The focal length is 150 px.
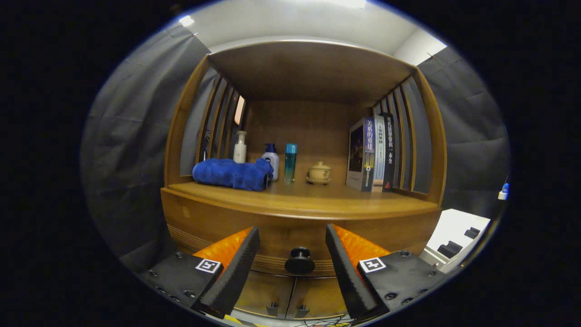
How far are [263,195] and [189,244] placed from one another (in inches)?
8.26

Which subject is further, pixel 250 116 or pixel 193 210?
pixel 250 116

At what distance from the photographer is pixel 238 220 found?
0.21 m

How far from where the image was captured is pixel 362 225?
20.0 centimetres

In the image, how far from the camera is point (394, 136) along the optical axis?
1.255ft

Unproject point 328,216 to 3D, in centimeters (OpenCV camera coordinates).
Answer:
(5.1, 7.9, 20.5)

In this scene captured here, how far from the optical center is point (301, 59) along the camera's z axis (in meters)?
0.30

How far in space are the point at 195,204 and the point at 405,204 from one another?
40.8 cm

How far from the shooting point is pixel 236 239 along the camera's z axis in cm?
11.9

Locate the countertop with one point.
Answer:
(308,199)

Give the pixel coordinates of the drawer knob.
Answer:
(299, 261)

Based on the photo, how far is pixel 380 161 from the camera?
0.39m

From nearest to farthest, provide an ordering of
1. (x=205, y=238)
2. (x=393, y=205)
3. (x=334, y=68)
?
(x=205, y=238), (x=393, y=205), (x=334, y=68)

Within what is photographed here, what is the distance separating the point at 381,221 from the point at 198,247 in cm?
34.0

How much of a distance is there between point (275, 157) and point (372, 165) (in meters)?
0.33

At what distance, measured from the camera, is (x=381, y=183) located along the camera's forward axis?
0.39 meters

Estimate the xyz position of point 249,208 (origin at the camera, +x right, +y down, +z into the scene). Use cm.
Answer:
(-6.8, 6.8, 21.5)

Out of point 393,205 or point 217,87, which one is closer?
point 393,205

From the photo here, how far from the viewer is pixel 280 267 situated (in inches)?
7.48
